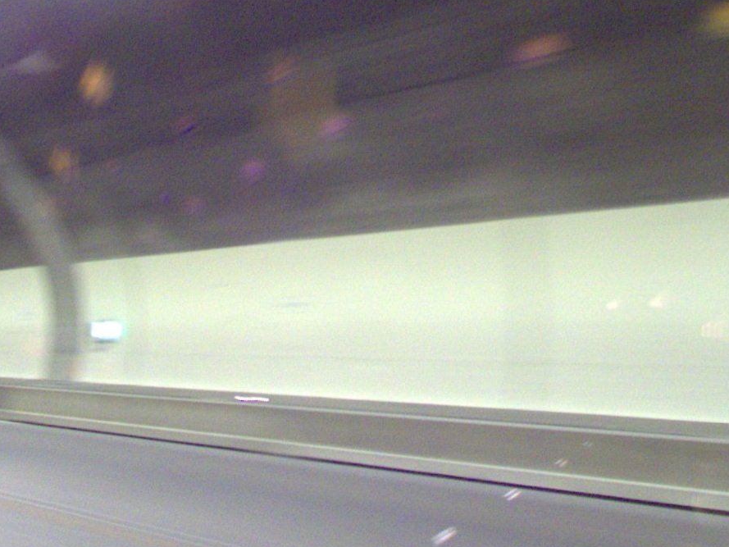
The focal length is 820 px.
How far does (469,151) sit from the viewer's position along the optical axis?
13.2m

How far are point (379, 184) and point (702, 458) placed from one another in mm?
8673

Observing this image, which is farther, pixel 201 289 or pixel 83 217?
pixel 83 217

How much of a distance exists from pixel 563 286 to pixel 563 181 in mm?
1569

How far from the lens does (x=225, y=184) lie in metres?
16.2

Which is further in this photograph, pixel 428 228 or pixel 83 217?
pixel 83 217

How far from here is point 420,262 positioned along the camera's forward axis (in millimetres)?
14408

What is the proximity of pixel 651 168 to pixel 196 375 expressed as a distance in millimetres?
10148

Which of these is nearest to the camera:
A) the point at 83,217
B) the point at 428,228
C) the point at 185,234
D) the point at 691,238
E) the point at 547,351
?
the point at 691,238

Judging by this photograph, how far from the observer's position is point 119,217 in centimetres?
1852

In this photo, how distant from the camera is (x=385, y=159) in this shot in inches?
552

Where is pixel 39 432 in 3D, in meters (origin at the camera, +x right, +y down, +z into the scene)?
(-4.60, 2.18, 11.13)

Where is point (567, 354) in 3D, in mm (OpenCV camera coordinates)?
(3086, 1224, 12838)

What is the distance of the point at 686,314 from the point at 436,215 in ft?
13.7

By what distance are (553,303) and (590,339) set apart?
80 centimetres

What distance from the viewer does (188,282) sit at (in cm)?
1794

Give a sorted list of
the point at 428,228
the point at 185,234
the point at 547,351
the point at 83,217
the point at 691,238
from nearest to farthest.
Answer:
1. the point at 691,238
2. the point at 547,351
3. the point at 428,228
4. the point at 185,234
5. the point at 83,217

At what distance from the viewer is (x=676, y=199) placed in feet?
38.9

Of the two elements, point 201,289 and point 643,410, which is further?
point 201,289

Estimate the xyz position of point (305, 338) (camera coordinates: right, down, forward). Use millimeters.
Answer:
(-1175, 1230, 15941)

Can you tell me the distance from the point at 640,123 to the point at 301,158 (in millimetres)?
5856

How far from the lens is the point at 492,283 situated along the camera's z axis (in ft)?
44.9

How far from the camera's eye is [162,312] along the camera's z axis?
1852cm
